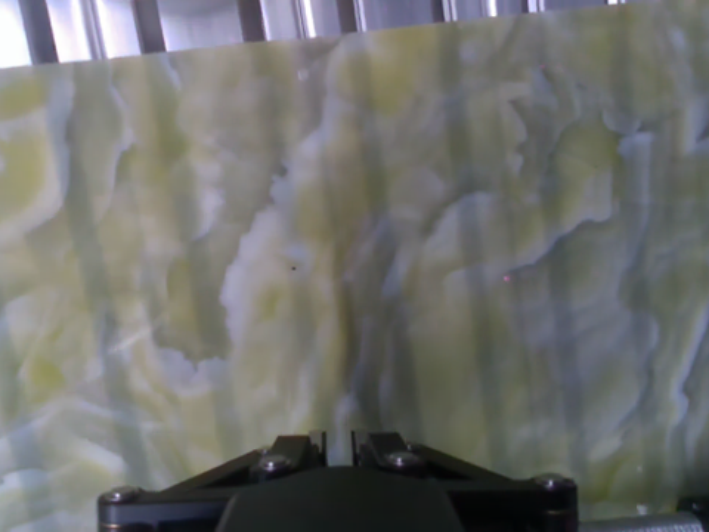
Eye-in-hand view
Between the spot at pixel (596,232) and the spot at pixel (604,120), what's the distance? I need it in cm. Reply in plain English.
The segment joining the spot at pixel (596,232) and the spot at pixel (604,120) has a length of 5.1 centimeters.

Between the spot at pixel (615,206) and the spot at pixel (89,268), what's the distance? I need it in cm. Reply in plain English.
The segment joining the spot at pixel (615,206) and the spot at pixel (89,268) has a length of 23.3 centimeters.

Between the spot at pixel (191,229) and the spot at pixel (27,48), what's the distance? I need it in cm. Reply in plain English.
The segment joining the spot at pixel (191,229) and the spot at pixel (27,48) has a length of 9.0 centimeters.

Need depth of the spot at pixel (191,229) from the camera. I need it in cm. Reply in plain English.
Looking through the camera, the spot at pixel (191,229) is about 27.2 centimeters away.

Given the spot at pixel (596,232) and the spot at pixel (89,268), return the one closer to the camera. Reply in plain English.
Of the spot at pixel (596,232) and the spot at pixel (89,268), nearest the camera position is the spot at pixel (89,268).

